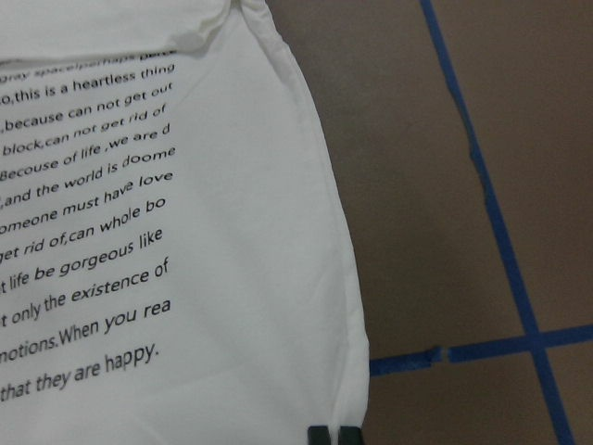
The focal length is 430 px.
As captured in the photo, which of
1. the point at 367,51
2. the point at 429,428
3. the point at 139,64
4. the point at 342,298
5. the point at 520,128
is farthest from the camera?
the point at 367,51

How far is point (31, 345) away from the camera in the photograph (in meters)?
0.248

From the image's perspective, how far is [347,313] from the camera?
196 mm

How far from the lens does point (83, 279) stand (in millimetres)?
263

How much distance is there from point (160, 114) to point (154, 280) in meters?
0.122

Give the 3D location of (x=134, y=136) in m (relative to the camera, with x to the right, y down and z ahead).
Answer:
(-0.115, -0.060, 0.302)

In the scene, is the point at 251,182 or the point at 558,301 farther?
the point at 558,301

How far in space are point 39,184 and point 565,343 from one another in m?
0.365

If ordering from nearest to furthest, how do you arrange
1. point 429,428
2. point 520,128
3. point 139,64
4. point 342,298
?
point 342,298 → point 429,428 → point 139,64 → point 520,128

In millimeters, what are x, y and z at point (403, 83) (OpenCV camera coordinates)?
(88, -114, 355)

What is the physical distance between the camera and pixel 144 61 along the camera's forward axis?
319mm

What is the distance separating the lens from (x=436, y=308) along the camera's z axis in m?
0.289

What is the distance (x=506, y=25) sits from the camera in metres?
0.378

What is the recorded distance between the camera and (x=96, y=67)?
31.8cm

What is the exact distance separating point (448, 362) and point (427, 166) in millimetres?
143

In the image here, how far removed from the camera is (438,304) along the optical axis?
28.9 cm

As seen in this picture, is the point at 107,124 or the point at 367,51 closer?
the point at 107,124

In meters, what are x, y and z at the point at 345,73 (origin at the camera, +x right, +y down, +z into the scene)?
(0.040, -0.123, 0.359)

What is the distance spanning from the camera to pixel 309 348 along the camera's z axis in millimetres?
200

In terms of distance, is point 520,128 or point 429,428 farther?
point 520,128

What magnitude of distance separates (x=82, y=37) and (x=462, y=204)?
31.1 centimetres

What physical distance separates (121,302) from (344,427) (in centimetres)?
15.9

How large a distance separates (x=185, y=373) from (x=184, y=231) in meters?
0.084
